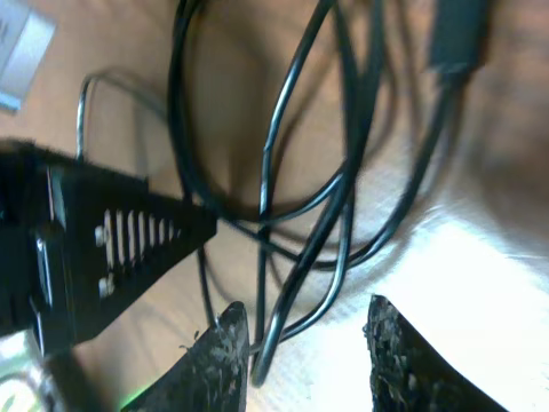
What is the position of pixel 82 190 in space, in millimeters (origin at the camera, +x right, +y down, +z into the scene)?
(-67, -5, 135)

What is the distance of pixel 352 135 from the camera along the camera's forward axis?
14.4 cm

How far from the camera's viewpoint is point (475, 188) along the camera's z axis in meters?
0.116

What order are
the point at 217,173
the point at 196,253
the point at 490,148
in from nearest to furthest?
the point at 490,148 < the point at 217,173 < the point at 196,253

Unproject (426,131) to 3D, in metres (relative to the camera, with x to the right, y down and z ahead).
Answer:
(0.052, -0.026, 0.124)

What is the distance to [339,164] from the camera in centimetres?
15.1

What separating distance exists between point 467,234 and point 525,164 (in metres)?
0.028

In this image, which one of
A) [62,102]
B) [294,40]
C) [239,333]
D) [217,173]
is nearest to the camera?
[239,333]

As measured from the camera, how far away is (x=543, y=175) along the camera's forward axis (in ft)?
0.336

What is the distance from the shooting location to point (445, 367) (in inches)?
2.48

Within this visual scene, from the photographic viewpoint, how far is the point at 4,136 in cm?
52.0

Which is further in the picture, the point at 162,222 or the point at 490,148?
the point at 162,222

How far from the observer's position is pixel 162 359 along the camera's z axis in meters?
0.287

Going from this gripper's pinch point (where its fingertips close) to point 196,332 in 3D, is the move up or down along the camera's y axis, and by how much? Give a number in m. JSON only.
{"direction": "down", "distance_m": 0.049}

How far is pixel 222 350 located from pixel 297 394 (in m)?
0.134

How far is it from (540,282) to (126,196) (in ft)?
0.484

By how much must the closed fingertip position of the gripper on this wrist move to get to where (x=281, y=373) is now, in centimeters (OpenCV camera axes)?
(-0.2, 5.3, 9.9)

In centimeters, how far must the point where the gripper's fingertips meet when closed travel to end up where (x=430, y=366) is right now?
3.8

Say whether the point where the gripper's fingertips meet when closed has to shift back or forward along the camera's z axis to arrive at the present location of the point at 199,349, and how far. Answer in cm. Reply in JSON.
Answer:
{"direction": "back", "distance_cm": 2.2}

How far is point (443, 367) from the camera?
0.063 meters

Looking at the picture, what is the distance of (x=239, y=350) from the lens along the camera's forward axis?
3.17 inches

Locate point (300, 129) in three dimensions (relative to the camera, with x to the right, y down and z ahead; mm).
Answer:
(12, -33, 163)

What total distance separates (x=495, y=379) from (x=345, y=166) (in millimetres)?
91

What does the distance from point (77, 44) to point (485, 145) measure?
32.4 cm

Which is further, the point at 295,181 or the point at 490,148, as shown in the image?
the point at 295,181

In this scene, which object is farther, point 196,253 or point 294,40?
point 196,253

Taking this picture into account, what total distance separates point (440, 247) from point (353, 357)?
0.065m
